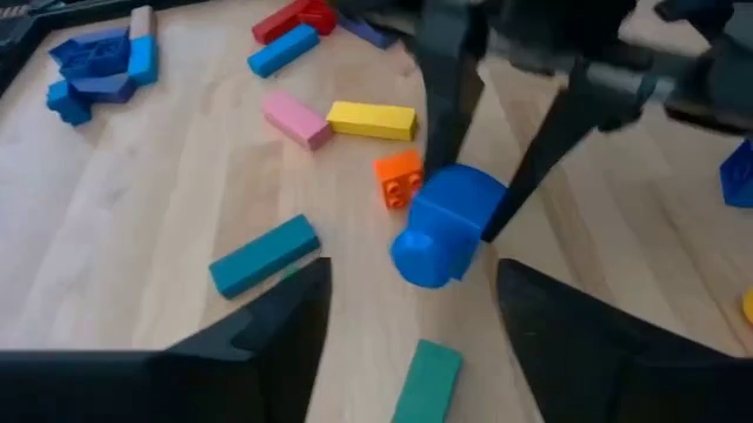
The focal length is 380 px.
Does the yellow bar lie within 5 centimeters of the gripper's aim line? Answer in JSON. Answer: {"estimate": true}
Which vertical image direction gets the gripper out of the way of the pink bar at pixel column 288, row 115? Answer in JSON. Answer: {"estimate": "down"}
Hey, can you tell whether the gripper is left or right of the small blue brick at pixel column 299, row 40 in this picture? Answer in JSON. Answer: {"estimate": "right"}
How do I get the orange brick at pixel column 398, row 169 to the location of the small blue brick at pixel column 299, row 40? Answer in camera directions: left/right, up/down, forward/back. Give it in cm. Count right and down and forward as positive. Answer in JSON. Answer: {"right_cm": -9.4, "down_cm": -14.8, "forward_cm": 13.1}
